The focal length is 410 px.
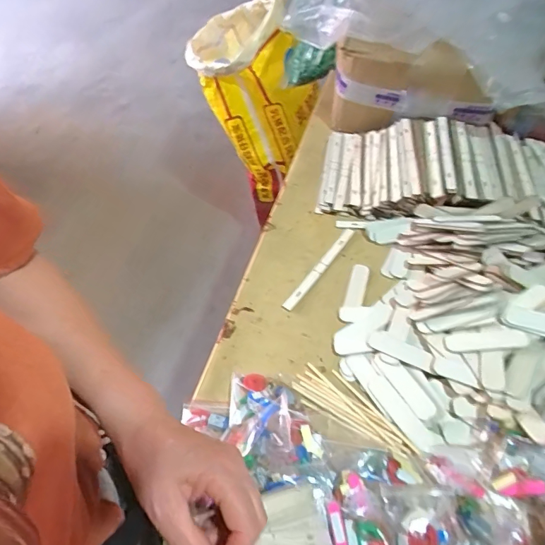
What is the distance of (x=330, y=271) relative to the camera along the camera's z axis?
0.680 metres

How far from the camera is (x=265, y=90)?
1.137 meters

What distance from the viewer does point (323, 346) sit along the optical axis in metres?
0.605

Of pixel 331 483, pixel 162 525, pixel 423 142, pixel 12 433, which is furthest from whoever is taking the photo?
pixel 423 142

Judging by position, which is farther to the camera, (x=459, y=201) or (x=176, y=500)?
(x=459, y=201)

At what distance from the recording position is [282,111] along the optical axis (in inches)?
47.20

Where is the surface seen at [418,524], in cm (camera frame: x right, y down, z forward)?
(16.1, 27.8, 45.2)

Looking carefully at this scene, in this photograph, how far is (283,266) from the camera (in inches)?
27.53

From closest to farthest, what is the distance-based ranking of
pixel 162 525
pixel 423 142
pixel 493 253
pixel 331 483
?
pixel 162 525
pixel 331 483
pixel 493 253
pixel 423 142

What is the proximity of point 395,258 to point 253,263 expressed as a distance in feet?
0.782

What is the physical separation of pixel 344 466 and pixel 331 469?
1.7 cm

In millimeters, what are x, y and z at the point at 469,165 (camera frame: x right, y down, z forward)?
(338, -184, 705)

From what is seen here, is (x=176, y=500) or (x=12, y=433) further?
(x=176, y=500)

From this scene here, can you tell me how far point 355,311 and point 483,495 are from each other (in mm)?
277

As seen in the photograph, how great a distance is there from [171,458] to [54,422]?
0.297 ft

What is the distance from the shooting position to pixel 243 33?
135.1cm

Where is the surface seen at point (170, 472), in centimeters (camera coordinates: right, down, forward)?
(-7.0, 13.7, 28.0)

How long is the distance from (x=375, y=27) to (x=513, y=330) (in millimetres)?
553

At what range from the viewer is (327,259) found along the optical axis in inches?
27.20

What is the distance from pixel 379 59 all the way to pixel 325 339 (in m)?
0.486

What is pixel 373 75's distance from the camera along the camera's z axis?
0.729m

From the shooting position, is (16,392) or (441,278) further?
(441,278)

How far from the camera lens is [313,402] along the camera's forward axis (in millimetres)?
556
